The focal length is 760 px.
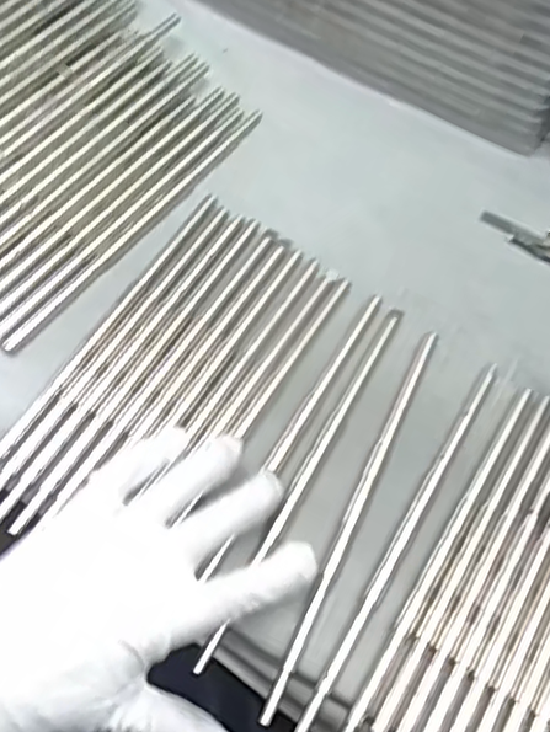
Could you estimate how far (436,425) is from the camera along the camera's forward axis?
1.300ft

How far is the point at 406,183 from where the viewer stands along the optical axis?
1.523 feet

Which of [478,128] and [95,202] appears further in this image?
[478,128]

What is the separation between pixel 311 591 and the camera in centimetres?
35.4

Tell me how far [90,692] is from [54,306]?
0.666 ft

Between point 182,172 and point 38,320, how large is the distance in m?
0.124

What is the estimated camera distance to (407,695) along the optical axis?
0.336 m

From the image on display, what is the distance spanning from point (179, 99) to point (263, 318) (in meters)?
0.160

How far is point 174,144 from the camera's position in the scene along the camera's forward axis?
1.516 ft

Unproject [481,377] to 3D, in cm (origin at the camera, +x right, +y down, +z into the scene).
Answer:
(11.0, 0.6, 40.9)

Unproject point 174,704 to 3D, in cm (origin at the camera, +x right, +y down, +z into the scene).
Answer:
(-4.3, 14.4, 32.0)

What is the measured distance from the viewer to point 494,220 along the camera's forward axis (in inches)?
17.97

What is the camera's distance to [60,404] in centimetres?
38.6

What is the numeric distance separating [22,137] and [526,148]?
303 mm

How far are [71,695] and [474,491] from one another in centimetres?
20.9

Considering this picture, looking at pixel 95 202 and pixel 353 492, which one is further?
pixel 95 202

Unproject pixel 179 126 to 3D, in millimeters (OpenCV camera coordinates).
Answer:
(-59, -146, 468)

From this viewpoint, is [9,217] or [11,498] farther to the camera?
[9,217]

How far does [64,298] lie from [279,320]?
0.387ft

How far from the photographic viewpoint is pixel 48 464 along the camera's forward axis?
0.373 metres

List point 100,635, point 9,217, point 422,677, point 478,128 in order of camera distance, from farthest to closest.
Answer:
1. point 478,128
2. point 9,217
3. point 422,677
4. point 100,635

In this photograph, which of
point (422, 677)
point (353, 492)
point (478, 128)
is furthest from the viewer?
point (478, 128)

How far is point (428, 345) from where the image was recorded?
0.416 metres
